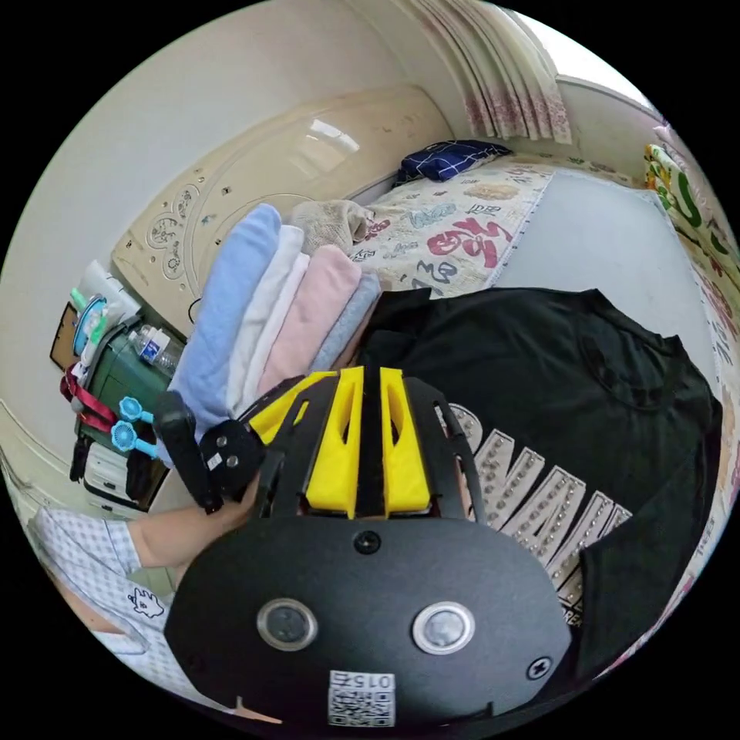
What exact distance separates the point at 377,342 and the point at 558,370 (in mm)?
303

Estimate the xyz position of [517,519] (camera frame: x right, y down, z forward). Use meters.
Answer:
(0.174, 0.166, 0.183)

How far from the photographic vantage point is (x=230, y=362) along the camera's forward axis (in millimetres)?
278

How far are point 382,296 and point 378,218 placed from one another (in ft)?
1.81

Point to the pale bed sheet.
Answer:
[610,239]

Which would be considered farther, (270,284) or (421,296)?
(421,296)

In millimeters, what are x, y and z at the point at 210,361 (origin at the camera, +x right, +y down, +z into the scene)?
(-199, -19, 237)

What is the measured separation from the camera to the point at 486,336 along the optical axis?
313 mm

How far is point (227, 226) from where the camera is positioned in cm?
79.5

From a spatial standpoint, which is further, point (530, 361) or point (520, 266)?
point (520, 266)

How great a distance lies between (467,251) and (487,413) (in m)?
0.42

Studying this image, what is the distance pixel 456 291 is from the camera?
16.68 inches

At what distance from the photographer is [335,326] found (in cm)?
41.2

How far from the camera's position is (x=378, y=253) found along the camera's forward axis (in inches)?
24.68

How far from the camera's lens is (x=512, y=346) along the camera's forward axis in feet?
0.93

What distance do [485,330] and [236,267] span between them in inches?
15.10

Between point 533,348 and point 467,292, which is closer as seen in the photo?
point 533,348

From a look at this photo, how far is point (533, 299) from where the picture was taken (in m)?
0.30
